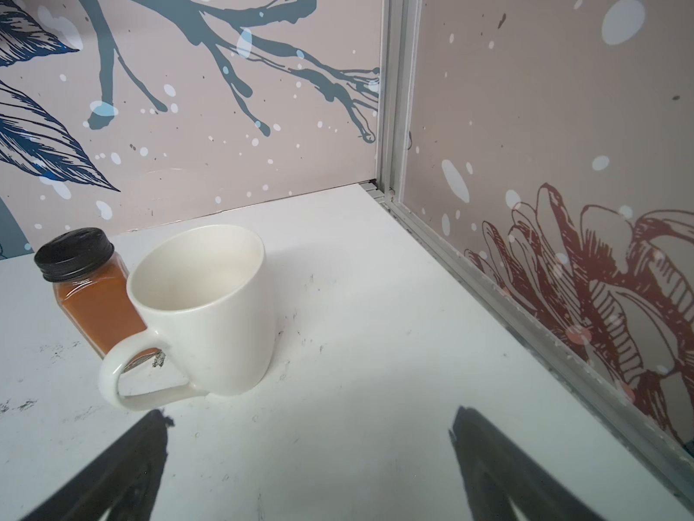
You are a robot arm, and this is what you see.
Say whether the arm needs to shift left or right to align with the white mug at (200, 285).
left
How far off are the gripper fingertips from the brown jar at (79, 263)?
around 18.9 cm
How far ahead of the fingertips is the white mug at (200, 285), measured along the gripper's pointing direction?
around 12.6 cm
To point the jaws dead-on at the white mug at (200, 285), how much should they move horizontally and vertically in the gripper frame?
left by 8.7 cm and down by 2.9 cm
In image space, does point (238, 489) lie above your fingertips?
no
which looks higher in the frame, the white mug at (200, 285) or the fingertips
the white mug at (200, 285)
